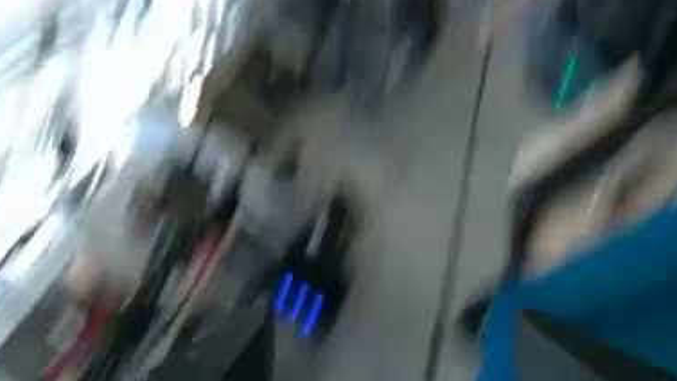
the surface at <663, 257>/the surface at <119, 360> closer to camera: surface at <663, 257>
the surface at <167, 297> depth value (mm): 3918
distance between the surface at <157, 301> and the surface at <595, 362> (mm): 4087
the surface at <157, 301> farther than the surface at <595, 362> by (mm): 3822
